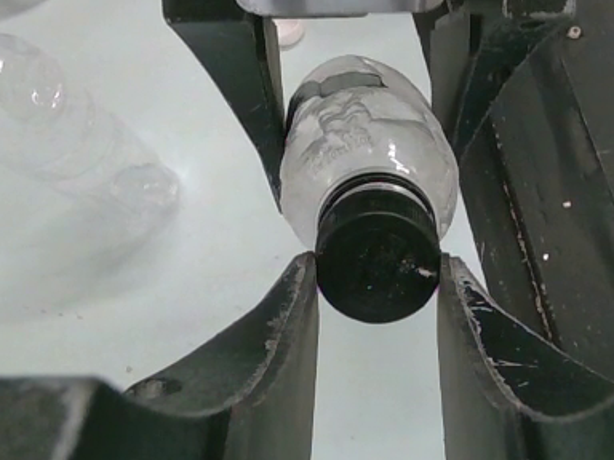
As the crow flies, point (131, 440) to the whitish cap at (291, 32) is 483 millimeters.
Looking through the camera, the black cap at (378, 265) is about 149 millimeters away.
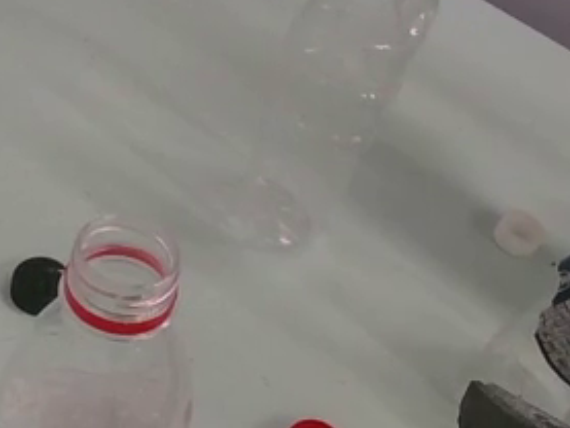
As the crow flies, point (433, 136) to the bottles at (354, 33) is 232 millimeters.
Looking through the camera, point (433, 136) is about 599 millimeters away.
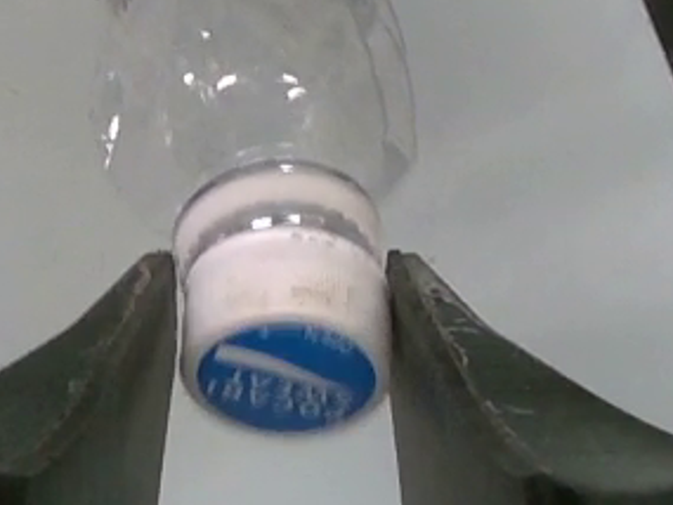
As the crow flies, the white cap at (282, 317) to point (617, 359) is 284 millimeters.
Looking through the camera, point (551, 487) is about 59 millimeters away.
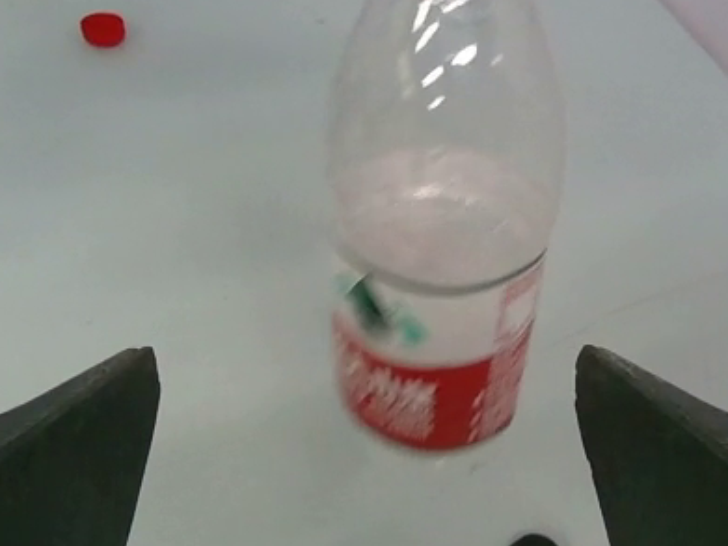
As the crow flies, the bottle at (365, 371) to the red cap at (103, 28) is 460 millimeters.
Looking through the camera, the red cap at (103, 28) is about 555 millimeters away.
